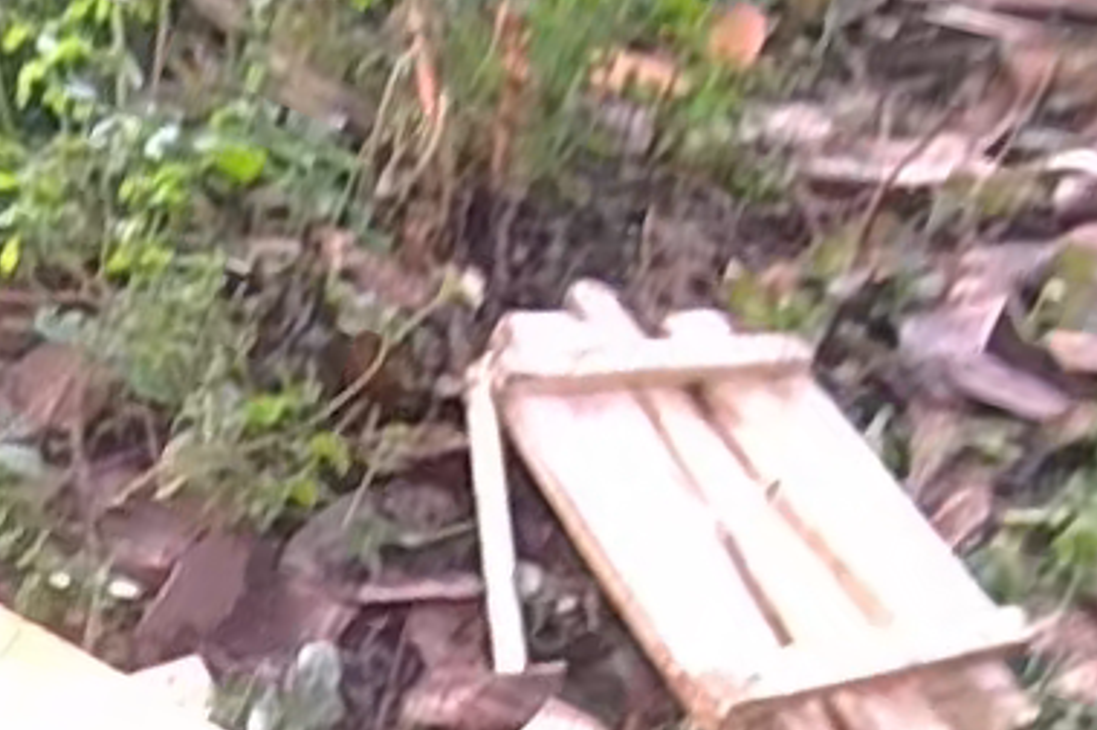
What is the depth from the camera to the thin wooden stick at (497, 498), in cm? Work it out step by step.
Opposite edges: (475, 366), (512, 675)
Actual size across the line of sight ~ 18.2 cm
Size in the image = sqrt((512 - 475)**2 + (675 - 366)**2) = 311 px
Focal length ~ 1630 px
Depth = focal length * actual size / size in the image = 1630 * 18.2 / 311 = 95.4 cm
